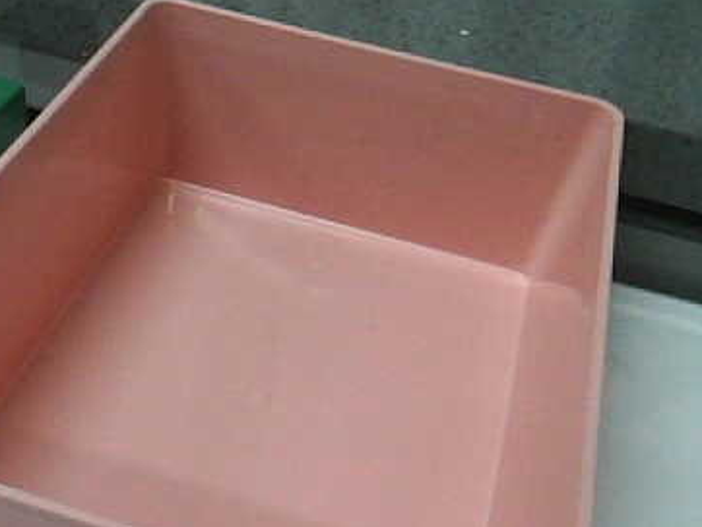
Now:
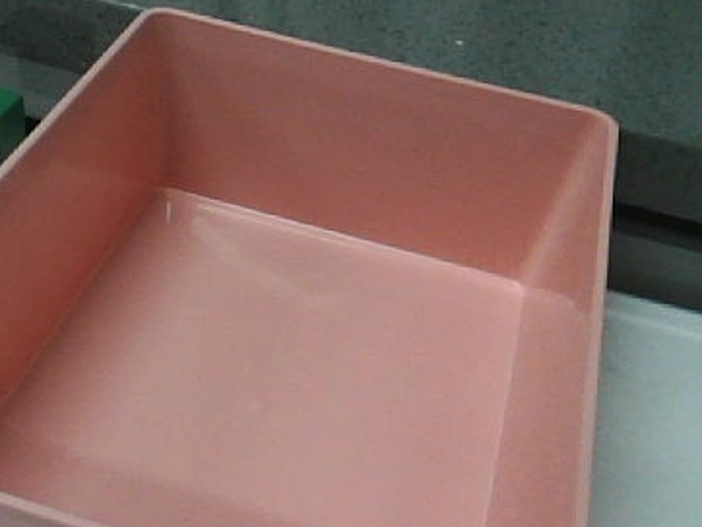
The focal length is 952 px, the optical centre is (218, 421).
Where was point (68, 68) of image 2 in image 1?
[70, 58]
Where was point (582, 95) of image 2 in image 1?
[588, 85]
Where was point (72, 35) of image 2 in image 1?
[74, 25]
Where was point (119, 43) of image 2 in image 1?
[121, 32]
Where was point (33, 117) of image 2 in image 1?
[34, 107]
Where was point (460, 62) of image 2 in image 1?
[464, 52]
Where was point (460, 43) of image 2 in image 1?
[464, 33]
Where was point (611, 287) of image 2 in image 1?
[617, 279]
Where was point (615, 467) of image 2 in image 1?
[619, 461]
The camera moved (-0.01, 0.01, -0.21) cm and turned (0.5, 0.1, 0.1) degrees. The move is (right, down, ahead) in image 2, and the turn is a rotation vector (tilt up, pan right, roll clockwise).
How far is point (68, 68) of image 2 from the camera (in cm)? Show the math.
Match in image 1: (70, 58)
Lens distortion: small
Corrected for the turn = (70, 58) rotated by (-0.5, -0.1, -0.1) degrees = (68, 68)
Disparity in x = 68 - 68 = 0 px, too small to triangulate
Depth by eye ≈ 53.8 cm
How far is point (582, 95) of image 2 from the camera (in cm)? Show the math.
Match in image 1: (588, 85)
Lens distortion: small
Corrected for the turn = (588, 85) rotated by (-0.5, -0.1, -0.1) degrees = (584, 94)
Disparity in x = 584 - 582 = 2 px, too small to triangulate
Depth by eye ≈ 49.8 cm
